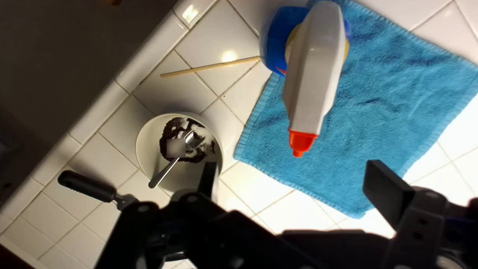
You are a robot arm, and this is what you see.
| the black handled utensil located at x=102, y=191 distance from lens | 542 millimetres |
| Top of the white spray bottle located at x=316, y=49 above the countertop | 277 millimetres |
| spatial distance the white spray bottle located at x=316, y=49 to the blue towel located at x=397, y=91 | 332 millimetres |
